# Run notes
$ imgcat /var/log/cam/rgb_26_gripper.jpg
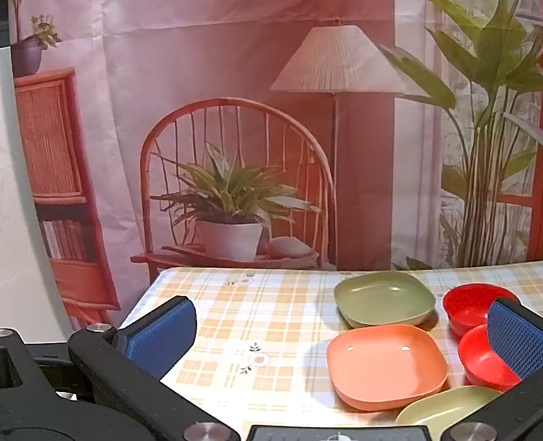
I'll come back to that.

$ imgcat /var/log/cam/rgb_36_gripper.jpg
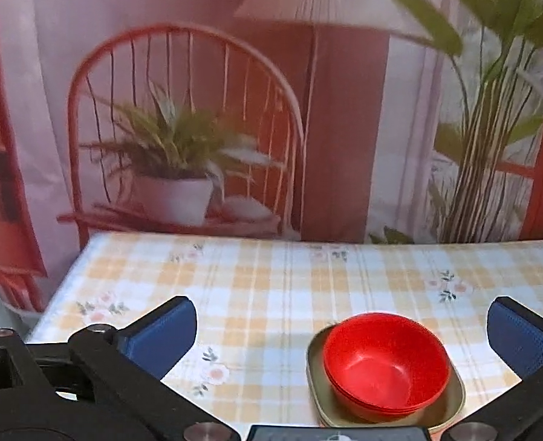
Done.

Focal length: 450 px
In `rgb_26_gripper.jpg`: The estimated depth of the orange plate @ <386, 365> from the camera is 22.7 inches.
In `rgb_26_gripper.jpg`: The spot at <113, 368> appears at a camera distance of 3.3 inches.
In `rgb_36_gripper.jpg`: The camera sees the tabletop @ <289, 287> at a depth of 24.0 inches.
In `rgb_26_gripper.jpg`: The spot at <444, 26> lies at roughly 27.9 inches from the camera.
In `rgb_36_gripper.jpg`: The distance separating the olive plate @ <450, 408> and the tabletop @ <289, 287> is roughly 11.0 inches.
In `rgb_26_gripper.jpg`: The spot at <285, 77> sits 31.8 inches from the camera.
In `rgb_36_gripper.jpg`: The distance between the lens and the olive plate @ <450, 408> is 15.5 inches.
